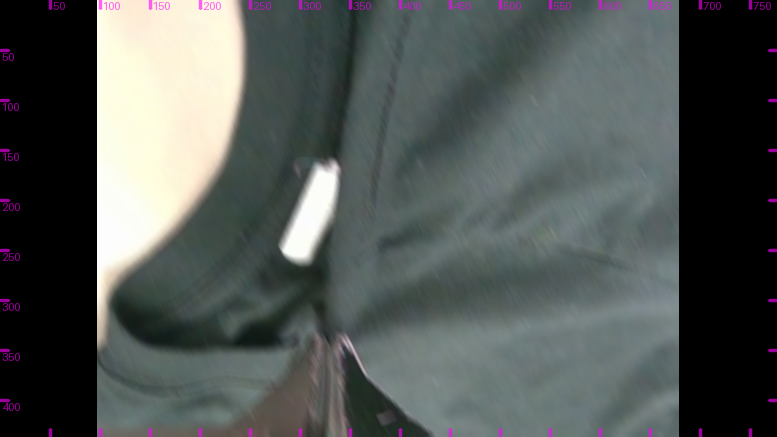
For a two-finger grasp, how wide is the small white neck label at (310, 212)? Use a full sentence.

Measured across, the small white neck label at (310, 212) comes to 1.1 centimeters.

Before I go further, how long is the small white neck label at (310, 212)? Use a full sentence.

Based on the photo, the length of the small white neck label at (310, 212) is estimated at 3.5 centimeters.

